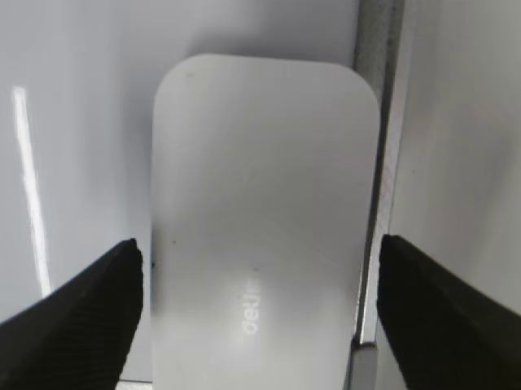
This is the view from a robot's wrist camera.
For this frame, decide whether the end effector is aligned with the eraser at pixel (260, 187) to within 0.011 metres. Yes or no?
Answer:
no
